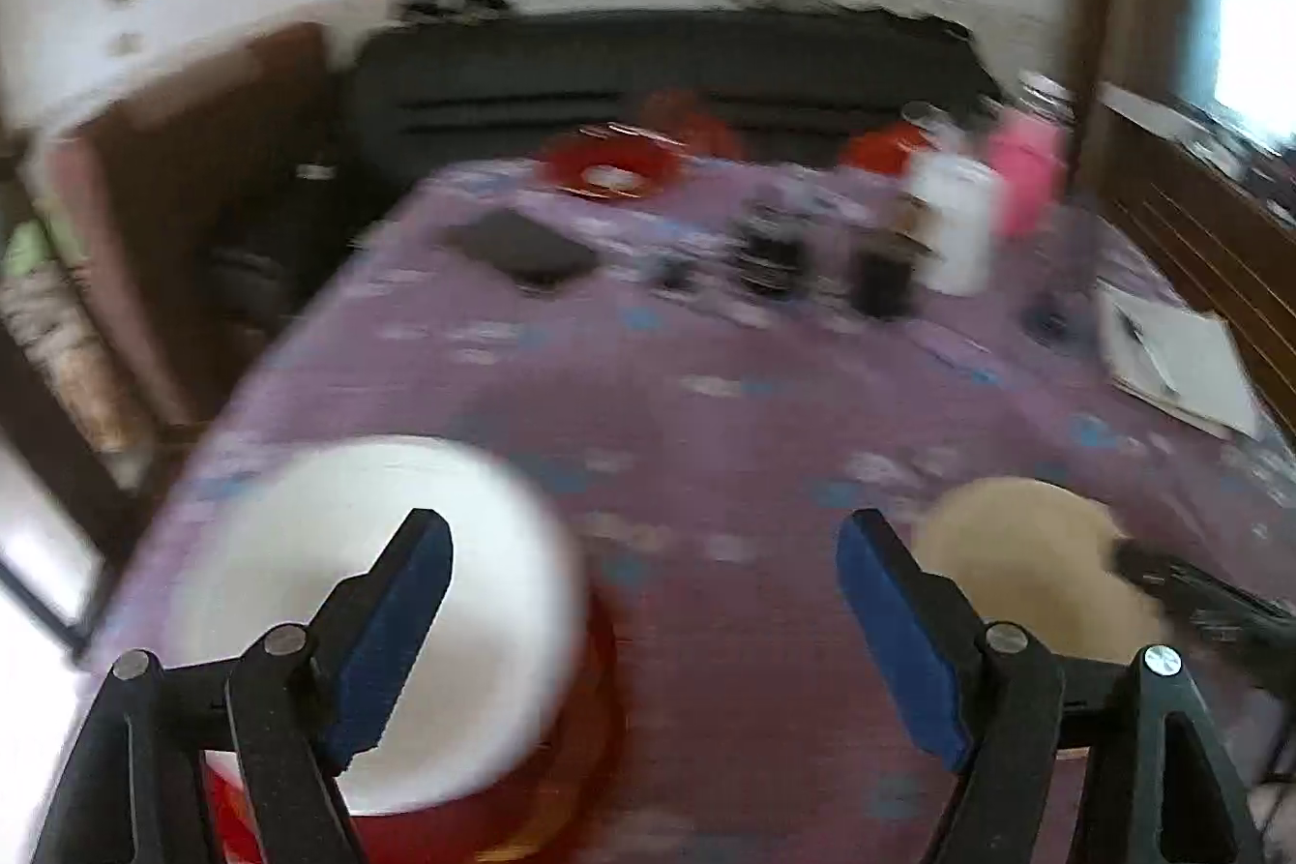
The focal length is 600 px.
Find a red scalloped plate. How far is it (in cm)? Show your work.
Location: (602, 163)
Edges: (544, 163), (681, 163)
Size in the image = 681 - 544 = 137 px
True size ≈ 15.4 cm
Depth = focal length * true size / size in the image = 600 * 15.4 / 137 = 67.4 cm
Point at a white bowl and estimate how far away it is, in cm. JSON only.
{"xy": [248, 587], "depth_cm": 18.1}
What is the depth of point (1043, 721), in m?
0.05
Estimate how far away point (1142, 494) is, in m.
0.29
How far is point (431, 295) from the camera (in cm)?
46.4
